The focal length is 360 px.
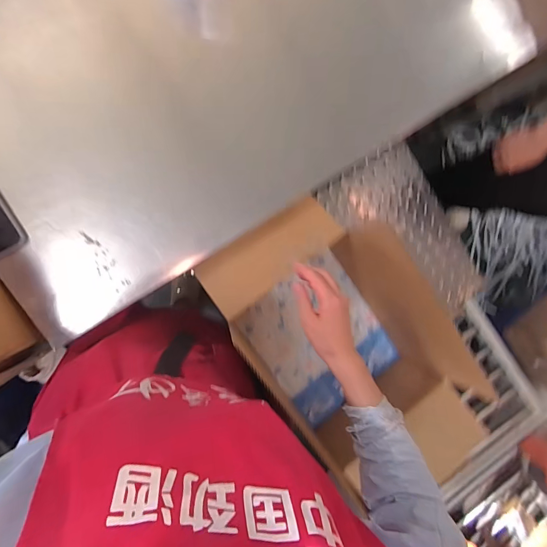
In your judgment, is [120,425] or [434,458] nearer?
[120,425]

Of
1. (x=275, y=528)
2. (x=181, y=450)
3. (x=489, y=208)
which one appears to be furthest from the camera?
(x=489, y=208)

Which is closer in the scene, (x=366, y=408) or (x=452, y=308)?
(x=366, y=408)

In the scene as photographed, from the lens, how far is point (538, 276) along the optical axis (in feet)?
5.397

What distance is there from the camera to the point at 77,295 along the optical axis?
1.840ft

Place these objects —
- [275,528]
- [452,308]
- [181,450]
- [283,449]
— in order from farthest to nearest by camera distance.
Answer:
1. [452,308]
2. [283,449]
3. [181,450]
4. [275,528]

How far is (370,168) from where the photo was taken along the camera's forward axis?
37.70 inches

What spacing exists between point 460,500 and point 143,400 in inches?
46.53

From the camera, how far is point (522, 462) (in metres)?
1.065

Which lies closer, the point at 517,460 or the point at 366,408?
the point at 366,408

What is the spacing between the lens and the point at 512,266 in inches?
63.70

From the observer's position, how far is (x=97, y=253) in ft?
1.828

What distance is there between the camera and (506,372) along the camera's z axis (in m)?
1.097

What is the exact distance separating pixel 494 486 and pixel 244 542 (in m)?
1.212

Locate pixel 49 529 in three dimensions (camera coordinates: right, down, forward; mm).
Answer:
(-123, 141, 197)

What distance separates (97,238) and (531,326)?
154.5 centimetres

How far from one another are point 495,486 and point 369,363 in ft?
2.277

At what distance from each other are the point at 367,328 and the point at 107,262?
1.831 feet

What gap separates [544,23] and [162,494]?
940 millimetres

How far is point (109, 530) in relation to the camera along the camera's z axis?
0.665 feet

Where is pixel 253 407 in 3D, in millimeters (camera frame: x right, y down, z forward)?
(-19, 133, 354)

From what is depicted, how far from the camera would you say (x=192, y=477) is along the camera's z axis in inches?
9.95

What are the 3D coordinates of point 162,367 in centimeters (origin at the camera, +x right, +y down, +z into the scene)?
(-14.9, 12.6, 47.8)
